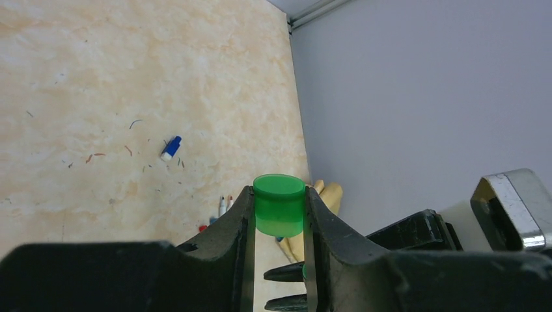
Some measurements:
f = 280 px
Quick one: depth of pixel (337,255) in millimeters? No need to be exact. Answer in JSON.
=> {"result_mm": 62}
Which one's further back, pixel (230,266) or pixel (28,233)? Answer in JSON.
=> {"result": "pixel (28,233)"}
Where along the depth axis is pixel (127,76), counting from the camera in millimeters? No need to be exact. Answer in JSON.
=> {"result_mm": 366}
